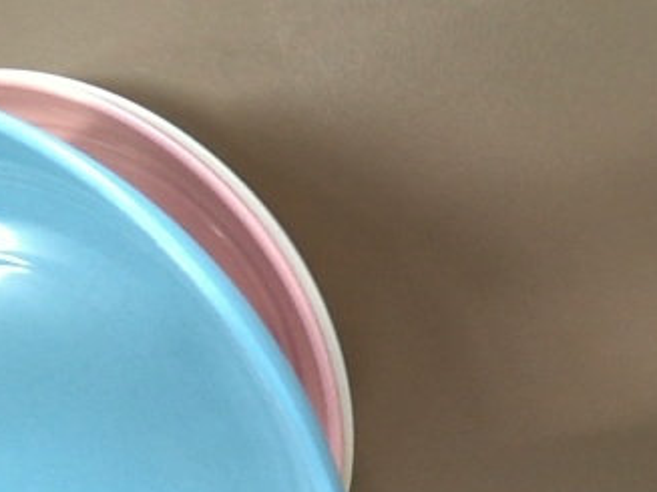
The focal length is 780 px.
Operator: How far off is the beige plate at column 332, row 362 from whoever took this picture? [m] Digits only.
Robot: 0.21
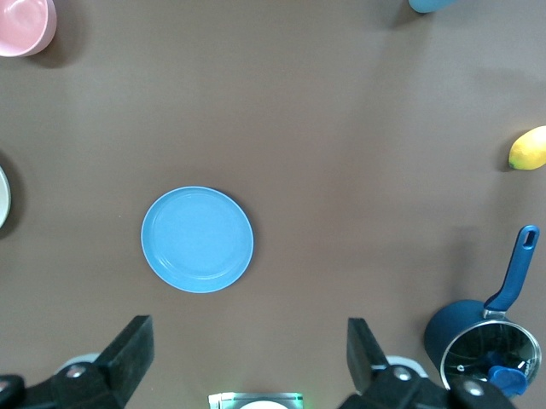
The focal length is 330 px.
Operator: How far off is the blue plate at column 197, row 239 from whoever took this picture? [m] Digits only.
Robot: 0.60
